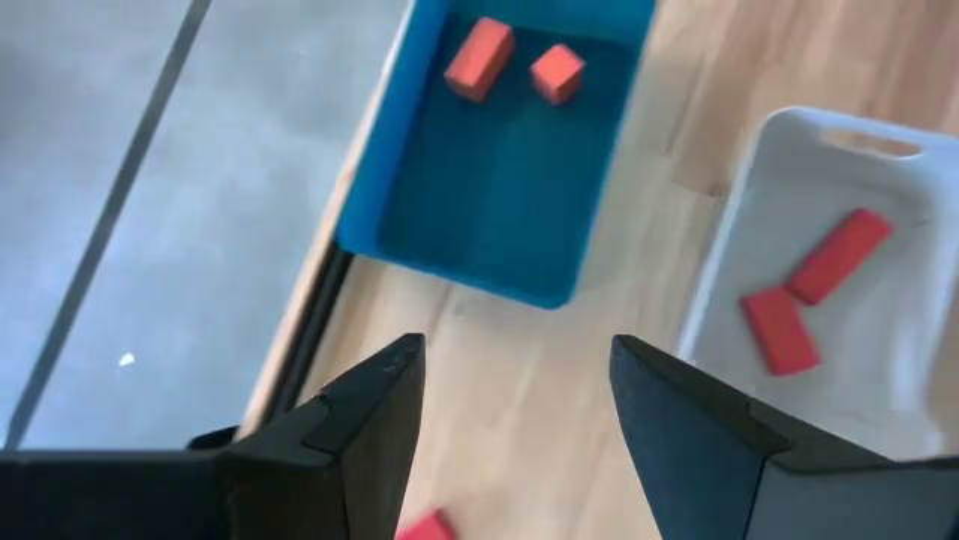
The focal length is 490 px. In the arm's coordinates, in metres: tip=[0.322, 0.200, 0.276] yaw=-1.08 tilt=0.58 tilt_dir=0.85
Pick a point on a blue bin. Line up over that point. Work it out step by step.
Blue bin: pixel (495, 180)
Spot straight below the gripper: (578, 364)
Error right in the picture ~ -0.065 m
Error up in the picture ~ 0.155 m
Picture right, in the arm's axes = (cos(yaw), sin(yaw)) = (cos(-1.08), sin(-1.08)) = (0.471, -0.882)
Picture up, in the arm's axes = (-sin(yaw), cos(yaw)) = (0.882, 0.471)
Move = error right * picture right + error up * picture up = -0.065 * (0.471, -0.882) + 0.155 * (0.882, 0.471) = (0.106, 0.130) m
Goal = tip + move = (0.322, 0.200) + (0.106, 0.130) = (0.428, 0.330) m
Length of the move = sqrt(0.106**2 + 0.130**2) = 0.168 m
Lined up already (within 0.02 m)? 0.168 >= 0.02, so no
